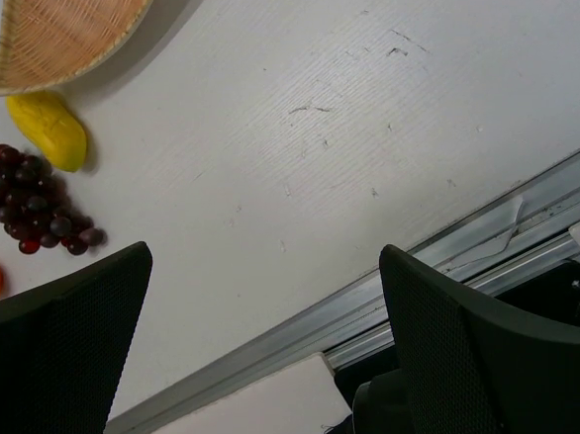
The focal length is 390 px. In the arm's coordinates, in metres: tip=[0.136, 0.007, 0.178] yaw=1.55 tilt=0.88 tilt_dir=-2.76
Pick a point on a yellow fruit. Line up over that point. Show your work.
Yellow fruit: pixel (41, 116)
Where the gripper would land: (365, 211)
Gap right in the image ≈ -0.328 m
Gap up in the image ≈ 0.084 m
Image right, in the arm's axes = (cos(yaw), sin(yaw)) = (cos(1.55), sin(1.55)) = (0.021, 1.000)
Image up, in the arm's axes = (-sin(yaw), cos(yaw)) = (-1.000, 0.021)
Move = gap right × image right + gap up × image up = -0.328 × (0.021, 1.000) + 0.084 × (-1.000, 0.021) = (-0.091, -0.326) m
New position = tip + move = (0.136, 0.007) + (-0.091, -0.326) = (0.045, -0.319) m
Distance to move = √((-0.091)² + (-0.326)²) = 0.338 m
Lined up before the move (within 0.02 m)? 0.338 ≥ 0.02, so no
